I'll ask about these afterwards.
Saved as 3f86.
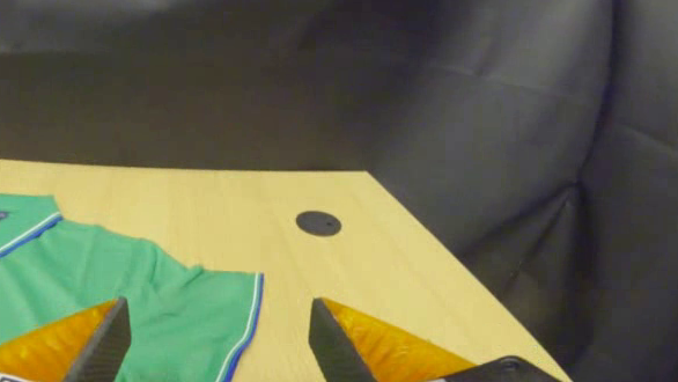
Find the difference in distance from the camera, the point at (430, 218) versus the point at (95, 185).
roughly 26.5 cm
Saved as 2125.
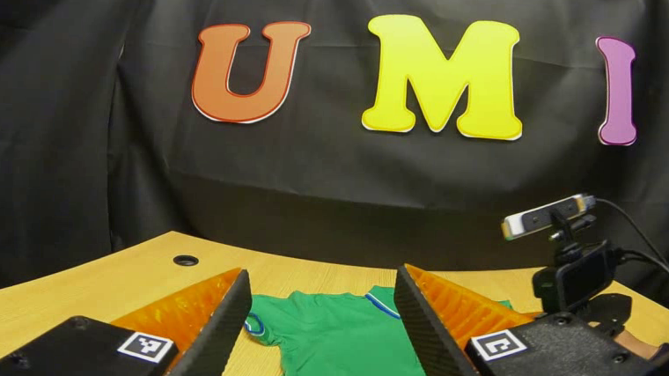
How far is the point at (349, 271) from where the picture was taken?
roughly 57.1 cm
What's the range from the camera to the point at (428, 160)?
roughly 52.9 cm
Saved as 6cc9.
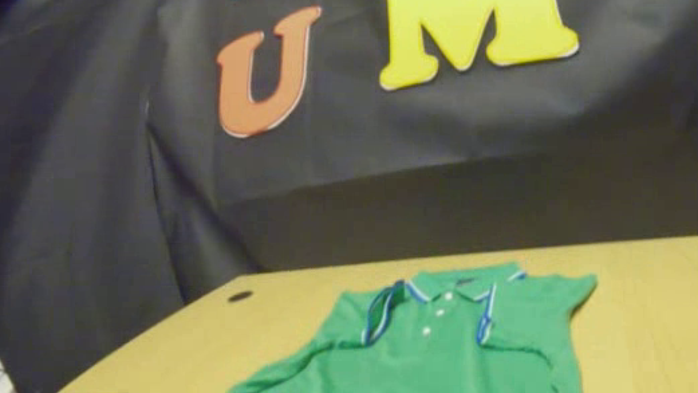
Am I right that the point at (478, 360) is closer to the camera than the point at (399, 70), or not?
yes
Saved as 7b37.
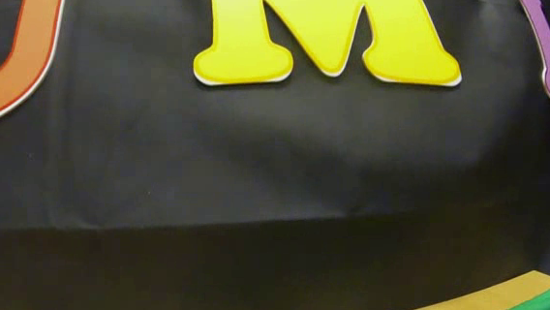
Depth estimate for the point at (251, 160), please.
roughly 29.9 cm
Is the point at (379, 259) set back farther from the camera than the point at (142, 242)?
yes
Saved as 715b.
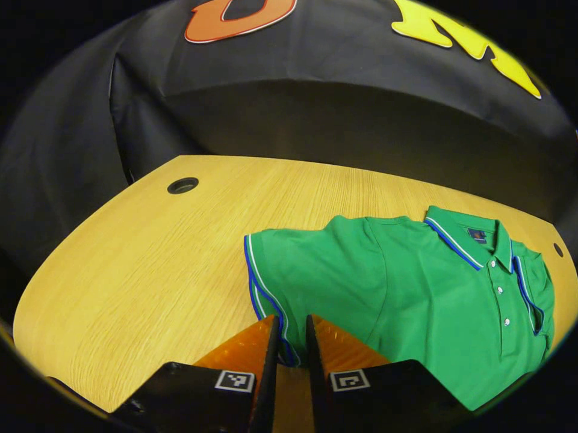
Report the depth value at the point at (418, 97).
roughly 17.7 cm
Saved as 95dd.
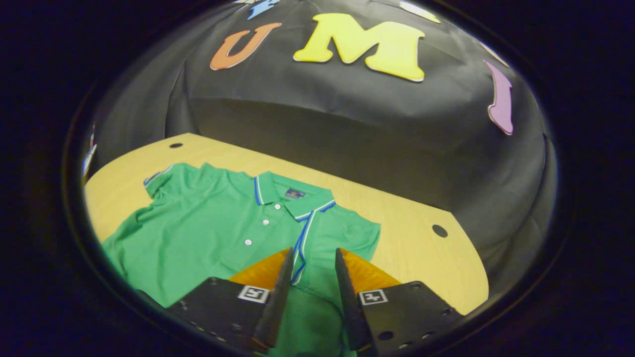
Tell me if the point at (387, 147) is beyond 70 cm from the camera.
no
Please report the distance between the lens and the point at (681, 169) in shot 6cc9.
roughly 52.0 cm
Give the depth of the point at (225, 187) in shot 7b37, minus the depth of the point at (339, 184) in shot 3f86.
-23.8 cm
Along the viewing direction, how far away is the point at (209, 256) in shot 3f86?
roughly 33.2 cm
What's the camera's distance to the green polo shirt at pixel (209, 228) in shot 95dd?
roughly 21.5 cm
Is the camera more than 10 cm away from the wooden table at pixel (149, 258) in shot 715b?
yes
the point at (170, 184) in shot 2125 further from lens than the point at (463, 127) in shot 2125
yes
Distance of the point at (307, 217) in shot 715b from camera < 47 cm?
yes
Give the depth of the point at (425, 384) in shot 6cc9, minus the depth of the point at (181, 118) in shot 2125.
-31.8 cm
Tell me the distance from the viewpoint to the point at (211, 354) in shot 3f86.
roughly 22.7 cm
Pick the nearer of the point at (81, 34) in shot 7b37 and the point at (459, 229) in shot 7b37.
the point at (81, 34) in shot 7b37
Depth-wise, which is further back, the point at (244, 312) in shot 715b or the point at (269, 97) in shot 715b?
the point at (269, 97) in shot 715b
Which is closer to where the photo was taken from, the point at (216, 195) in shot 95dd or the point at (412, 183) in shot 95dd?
the point at (216, 195) in shot 95dd
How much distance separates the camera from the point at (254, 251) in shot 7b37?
roughly 29.2 cm
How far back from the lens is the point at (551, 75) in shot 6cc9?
roughly 61.1 cm
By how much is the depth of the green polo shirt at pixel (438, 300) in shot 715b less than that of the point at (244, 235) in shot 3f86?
26.2 cm
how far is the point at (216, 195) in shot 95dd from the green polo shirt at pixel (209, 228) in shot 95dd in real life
roughly 9.7 cm
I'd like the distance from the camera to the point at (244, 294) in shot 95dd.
roughly 6.1 cm
